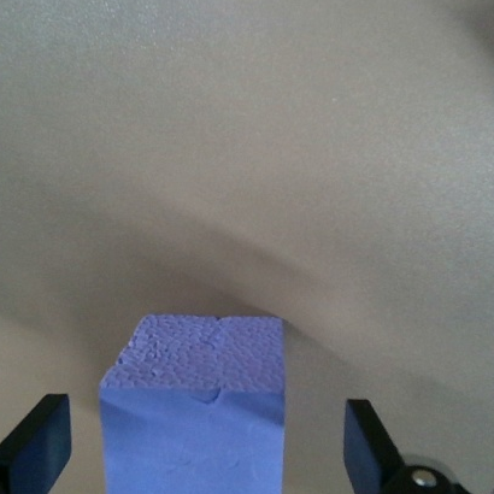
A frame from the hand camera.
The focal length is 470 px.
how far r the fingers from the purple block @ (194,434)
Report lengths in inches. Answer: 0.6 inches
